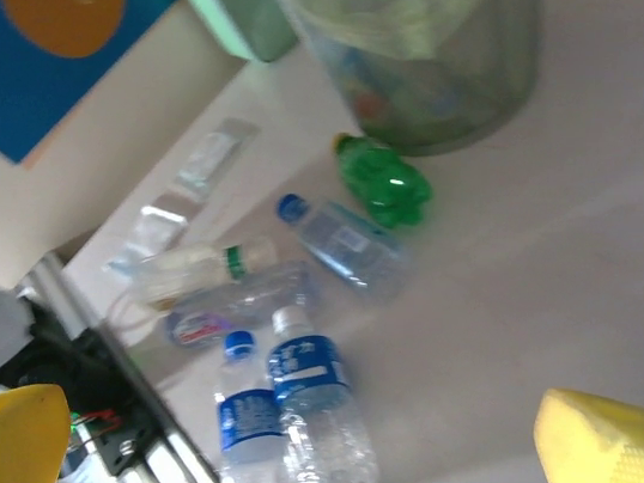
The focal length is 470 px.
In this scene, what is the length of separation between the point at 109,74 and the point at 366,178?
46.9 cm

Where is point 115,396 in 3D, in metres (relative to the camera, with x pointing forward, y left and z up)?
(0.501, 0.226, -0.170)

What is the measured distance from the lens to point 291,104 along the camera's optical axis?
0.665 m

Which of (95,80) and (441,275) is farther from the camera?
(95,80)

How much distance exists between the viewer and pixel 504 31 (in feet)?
1.335

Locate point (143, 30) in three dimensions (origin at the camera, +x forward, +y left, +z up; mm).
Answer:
(692, 270, 319)

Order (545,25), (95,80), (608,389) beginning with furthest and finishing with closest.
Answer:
(95,80) > (545,25) > (608,389)

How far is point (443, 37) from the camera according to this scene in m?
0.376

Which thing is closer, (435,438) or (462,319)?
(435,438)

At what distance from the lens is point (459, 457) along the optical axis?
1.169ft

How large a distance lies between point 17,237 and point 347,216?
0.546 meters

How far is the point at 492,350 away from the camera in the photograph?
387 millimetres

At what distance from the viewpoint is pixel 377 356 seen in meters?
0.422

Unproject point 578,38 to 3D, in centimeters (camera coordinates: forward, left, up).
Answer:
(51.9, -27.6, 21.9)

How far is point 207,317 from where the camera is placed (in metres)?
0.465

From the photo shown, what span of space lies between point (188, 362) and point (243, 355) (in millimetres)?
95

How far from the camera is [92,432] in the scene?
0.491 m

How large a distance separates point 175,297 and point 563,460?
0.466 meters

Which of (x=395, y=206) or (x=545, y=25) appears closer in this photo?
(x=395, y=206)

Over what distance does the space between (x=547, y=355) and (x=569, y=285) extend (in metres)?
0.063

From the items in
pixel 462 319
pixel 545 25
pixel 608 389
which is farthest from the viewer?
pixel 545 25

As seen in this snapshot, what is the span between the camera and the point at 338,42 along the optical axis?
406 mm

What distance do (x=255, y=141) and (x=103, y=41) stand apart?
0.269 meters
